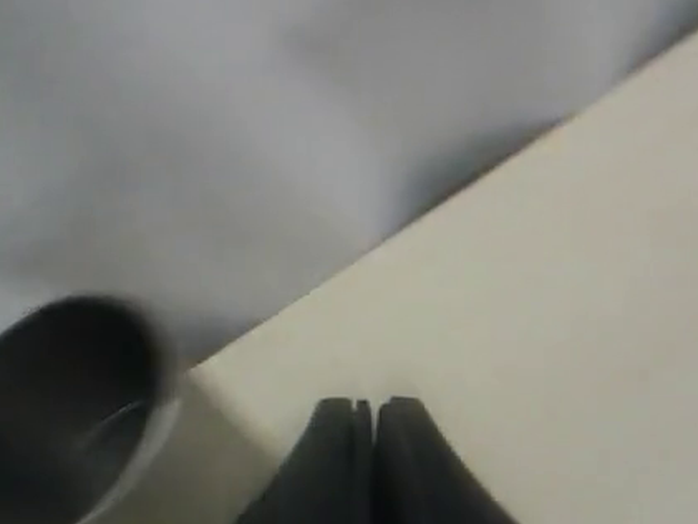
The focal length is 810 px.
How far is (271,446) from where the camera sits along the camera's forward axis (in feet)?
1.273

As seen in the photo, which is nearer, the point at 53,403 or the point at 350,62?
the point at 53,403

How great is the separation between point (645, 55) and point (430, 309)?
0.653ft

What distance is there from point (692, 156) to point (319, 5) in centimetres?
19.3

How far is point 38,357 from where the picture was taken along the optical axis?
0.288 meters

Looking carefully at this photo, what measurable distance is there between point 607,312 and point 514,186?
3.82 inches

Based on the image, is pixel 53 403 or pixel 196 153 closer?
pixel 53 403

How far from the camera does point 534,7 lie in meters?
0.409

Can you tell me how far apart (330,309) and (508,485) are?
14.0cm

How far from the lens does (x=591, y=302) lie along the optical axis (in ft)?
1.202

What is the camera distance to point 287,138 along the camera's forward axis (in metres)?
0.389

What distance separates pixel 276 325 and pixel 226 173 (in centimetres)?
9.3

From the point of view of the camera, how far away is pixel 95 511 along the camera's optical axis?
0.727ft

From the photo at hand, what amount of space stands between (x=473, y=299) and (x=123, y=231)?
6.60 inches

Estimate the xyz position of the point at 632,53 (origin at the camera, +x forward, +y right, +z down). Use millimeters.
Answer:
(455, 159, -116)

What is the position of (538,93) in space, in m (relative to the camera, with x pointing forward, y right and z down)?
(0.441, 0.103, -0.091)

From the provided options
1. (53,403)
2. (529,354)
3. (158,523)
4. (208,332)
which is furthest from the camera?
(208,332)

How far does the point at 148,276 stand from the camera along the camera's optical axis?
40.2 cm

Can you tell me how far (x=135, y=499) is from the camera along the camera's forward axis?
0.228 m

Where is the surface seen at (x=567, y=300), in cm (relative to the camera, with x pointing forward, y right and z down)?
(37.2, 10.1, 1.8)

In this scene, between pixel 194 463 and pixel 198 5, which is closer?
pixel 194 463

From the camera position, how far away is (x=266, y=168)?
393 millimetres

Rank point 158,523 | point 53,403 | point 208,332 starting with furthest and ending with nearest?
point 208,332 > point 53,403 > point 158,523
